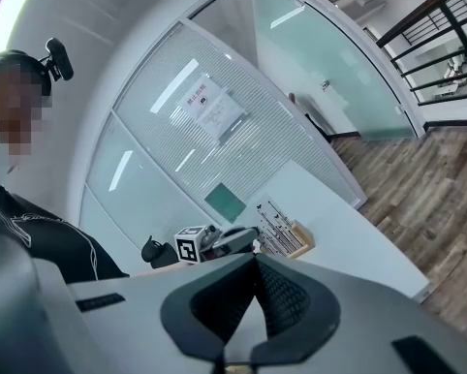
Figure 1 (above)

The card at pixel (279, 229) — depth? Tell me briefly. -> Its depth is about 28.4 cm.
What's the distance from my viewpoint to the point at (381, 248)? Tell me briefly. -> Estimated at 13.2 cm.
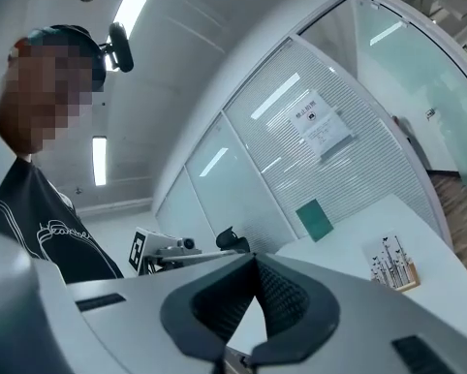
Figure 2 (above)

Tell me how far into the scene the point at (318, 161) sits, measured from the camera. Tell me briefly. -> Around 100.5 cm.
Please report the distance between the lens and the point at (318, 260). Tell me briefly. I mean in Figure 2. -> The depth is 59.4 cm.
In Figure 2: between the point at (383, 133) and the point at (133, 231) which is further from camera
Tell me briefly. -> The point at (133, 231) is the farther one.
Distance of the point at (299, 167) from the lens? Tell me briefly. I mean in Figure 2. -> Looks like 112.1 cm.
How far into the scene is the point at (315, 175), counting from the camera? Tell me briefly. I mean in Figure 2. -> The camera is 103.9 cm from the point at (315, 175).
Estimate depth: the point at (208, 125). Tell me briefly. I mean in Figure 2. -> It's about 184.1 cm away.
